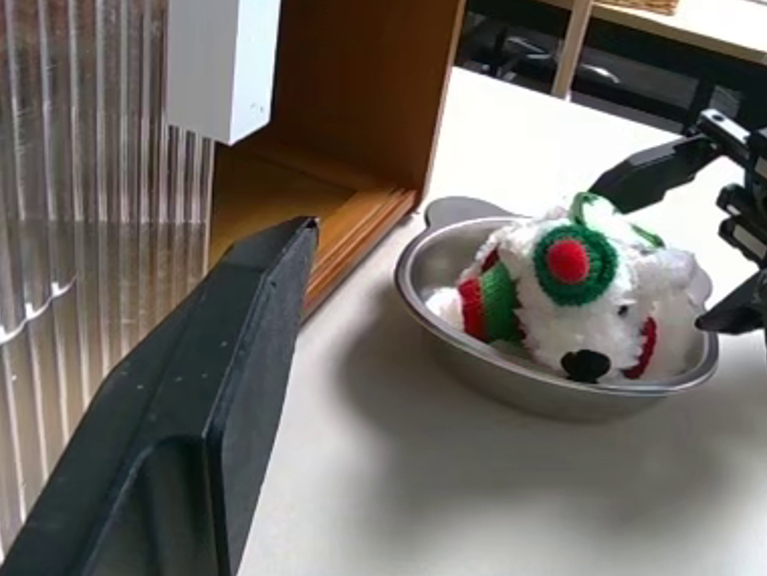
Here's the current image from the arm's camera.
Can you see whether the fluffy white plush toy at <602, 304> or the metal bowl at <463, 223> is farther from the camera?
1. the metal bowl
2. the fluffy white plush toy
1. the metal bowl
